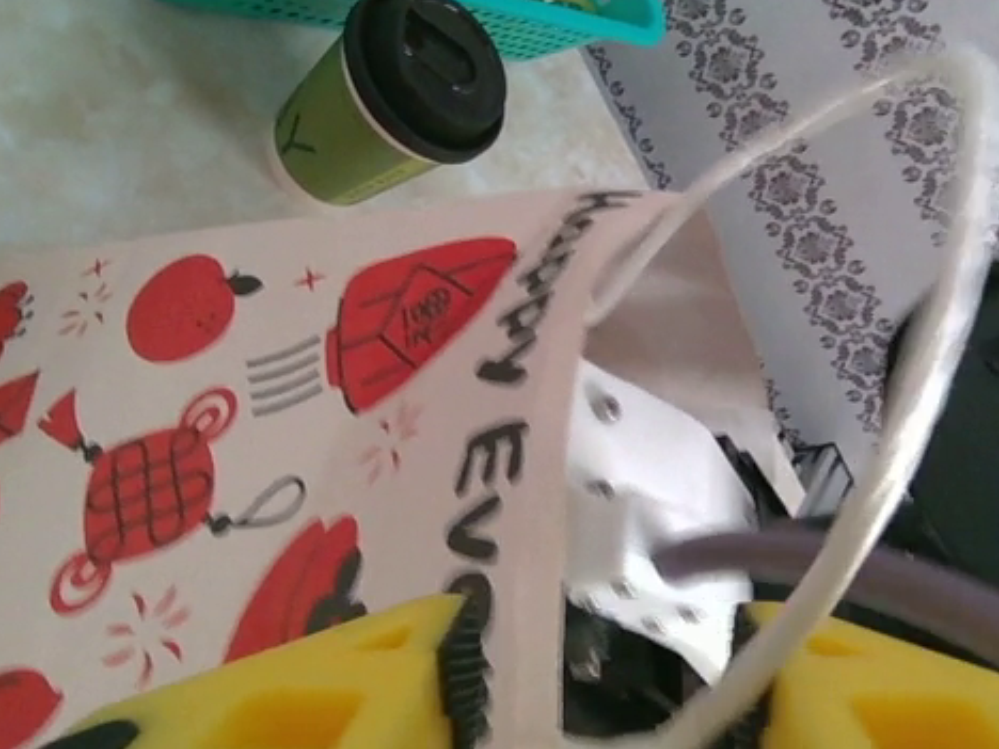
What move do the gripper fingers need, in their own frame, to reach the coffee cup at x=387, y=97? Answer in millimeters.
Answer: 98 mm left / 3 mm up / 311 mm forward
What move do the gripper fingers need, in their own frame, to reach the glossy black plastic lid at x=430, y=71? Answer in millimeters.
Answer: 81 mm left / 11 mm up / 327 mm forward
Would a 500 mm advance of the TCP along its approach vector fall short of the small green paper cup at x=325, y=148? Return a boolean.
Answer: False
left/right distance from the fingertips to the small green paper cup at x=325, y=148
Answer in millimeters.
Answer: 138 mm left
